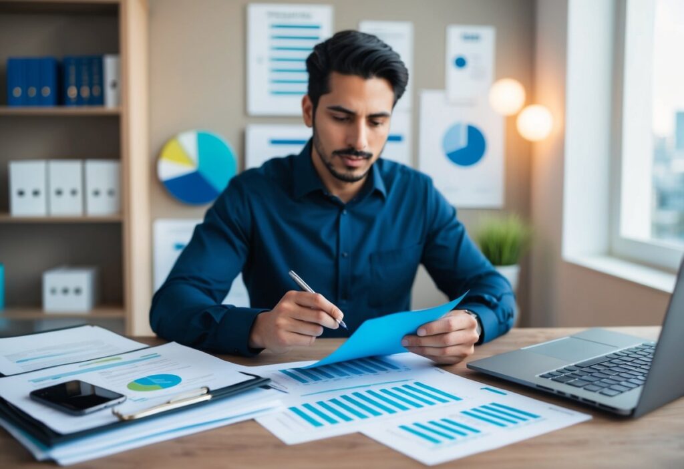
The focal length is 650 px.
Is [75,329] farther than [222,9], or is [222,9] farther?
[222,9]

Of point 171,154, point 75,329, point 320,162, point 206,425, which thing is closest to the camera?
point 206,425

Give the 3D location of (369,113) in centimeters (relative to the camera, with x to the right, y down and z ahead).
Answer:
(7, -31, 165)

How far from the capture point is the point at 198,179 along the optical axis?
10.6 ft

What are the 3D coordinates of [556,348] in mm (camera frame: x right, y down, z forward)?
(396, 210, 1201)

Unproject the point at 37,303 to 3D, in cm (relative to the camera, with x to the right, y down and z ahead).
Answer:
(-153, 35, 329)

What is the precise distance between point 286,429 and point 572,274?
2373 mm

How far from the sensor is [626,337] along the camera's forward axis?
1294mm

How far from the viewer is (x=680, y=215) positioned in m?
2.49

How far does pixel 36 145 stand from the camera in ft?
10.7

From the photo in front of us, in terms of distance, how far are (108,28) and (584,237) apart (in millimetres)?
2493

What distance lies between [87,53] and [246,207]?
1.94 m

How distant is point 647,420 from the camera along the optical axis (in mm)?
873

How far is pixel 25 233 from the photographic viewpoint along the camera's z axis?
3.28 metres

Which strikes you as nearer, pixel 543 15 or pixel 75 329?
pixel 75 329

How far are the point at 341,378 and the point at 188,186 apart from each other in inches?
93.9

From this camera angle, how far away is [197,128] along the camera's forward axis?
3262mm

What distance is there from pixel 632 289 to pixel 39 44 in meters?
2.90

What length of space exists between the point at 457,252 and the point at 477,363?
2.46 feet

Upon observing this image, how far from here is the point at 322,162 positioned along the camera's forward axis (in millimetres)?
1796

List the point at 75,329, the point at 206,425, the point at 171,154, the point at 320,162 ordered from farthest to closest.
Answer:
the point at 171,154
the point at 320,162
the point at 75,329
the point at 206,425

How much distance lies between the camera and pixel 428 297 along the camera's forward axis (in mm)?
3422
